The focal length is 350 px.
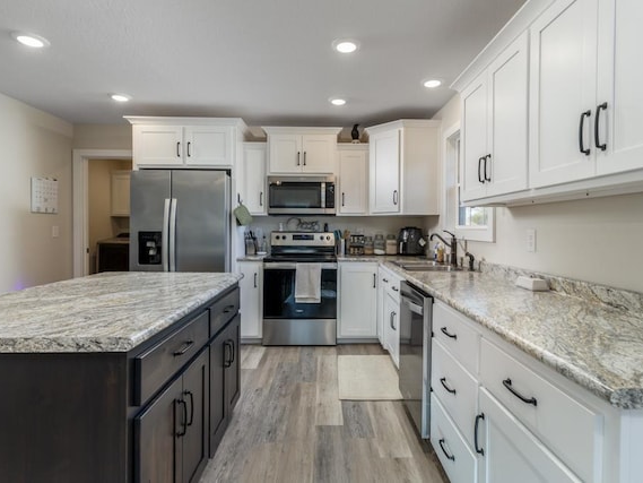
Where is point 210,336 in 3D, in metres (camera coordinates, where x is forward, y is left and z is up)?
(1.73, 0.54, -0.47)

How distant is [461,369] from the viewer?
4.80 ft

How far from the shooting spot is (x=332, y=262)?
3578mm

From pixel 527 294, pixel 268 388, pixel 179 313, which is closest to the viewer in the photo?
pixel 179 313

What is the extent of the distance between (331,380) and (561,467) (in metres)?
2.16

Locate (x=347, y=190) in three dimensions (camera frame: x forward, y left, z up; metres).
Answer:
(3.92, -0.30, 0.58)

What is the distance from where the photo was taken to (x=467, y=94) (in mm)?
2160

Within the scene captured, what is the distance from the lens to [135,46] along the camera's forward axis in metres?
2.37

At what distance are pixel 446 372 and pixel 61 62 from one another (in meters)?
3.35

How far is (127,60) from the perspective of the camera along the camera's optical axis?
2567 mm

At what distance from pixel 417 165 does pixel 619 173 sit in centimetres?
256

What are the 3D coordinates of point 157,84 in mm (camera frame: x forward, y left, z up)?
(2981, 1380, 1327)

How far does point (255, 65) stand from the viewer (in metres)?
2.58

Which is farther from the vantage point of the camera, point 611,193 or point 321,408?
point 321,408

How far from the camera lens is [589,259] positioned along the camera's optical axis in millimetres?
1544

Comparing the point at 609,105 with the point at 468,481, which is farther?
the point at 468,481

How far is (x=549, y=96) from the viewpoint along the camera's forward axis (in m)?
1.36

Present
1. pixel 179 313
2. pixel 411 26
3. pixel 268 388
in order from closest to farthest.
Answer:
pixel 179 313
pixel 411 26
pixel 268 388

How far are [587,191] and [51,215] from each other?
485cm

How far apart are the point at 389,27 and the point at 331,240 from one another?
229 centimetres

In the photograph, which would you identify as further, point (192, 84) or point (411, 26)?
point (192, 84)

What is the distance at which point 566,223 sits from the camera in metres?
1.70

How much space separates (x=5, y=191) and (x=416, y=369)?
159 inches
